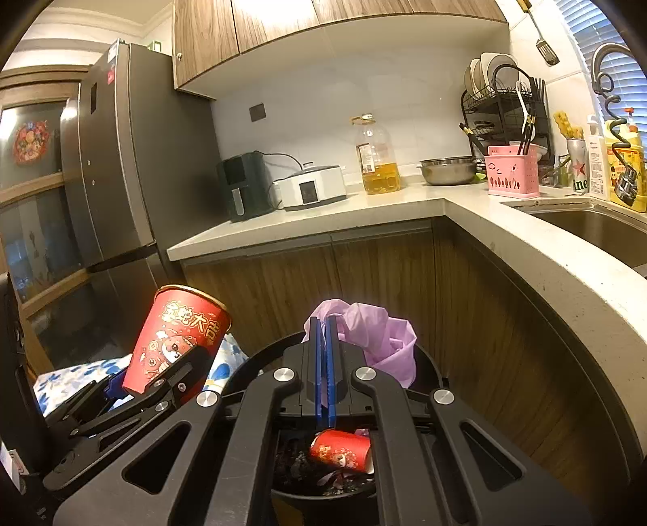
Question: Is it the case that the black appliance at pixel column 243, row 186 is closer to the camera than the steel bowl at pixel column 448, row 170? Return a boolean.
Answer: false

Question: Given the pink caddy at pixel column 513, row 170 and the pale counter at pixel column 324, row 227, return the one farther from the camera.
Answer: The pale counter is farther.

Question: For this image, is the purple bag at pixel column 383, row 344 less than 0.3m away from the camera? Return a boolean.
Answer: true

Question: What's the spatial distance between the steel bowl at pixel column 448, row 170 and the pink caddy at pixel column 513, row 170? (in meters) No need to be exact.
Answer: About 0.43m.

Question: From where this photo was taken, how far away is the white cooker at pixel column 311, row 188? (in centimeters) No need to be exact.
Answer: Looks like 91cm.

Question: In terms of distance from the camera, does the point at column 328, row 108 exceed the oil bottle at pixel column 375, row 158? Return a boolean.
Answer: true

